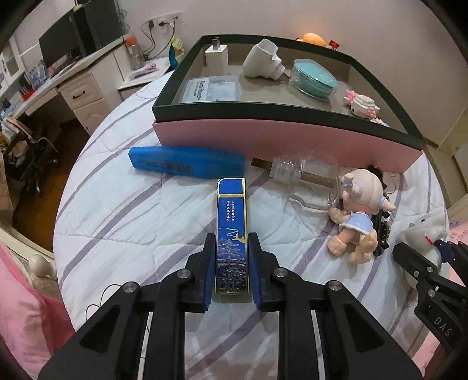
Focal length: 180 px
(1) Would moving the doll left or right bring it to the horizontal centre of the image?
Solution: left
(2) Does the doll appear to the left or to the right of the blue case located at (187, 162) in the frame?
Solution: right
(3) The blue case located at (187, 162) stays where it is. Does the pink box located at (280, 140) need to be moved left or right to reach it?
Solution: left
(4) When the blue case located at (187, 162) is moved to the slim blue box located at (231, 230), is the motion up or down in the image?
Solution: down
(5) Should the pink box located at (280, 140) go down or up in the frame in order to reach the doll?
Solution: down
